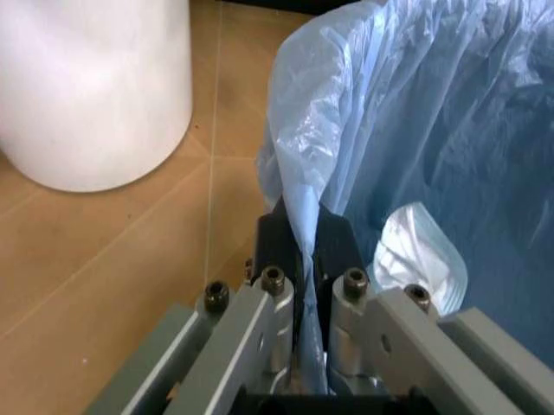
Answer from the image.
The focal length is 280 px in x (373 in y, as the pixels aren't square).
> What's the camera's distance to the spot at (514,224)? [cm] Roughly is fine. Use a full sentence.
In camera coordinates, the spot at (514,224) has a depth of 19 cm.
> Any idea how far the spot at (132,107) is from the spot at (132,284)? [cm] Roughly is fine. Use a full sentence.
The direct distance between the spot at (132,107) and the spot at (132,284) works out to 19 cm.
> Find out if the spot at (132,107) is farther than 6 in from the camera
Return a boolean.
True
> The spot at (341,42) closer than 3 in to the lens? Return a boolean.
False
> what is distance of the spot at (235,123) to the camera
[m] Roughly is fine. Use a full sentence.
Seen from the camera, the spot at (235,123) lies at a depth of 0.59 m.
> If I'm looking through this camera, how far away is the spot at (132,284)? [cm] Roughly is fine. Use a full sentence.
The range from the camera to the spot at (132,284) is 42 cm.
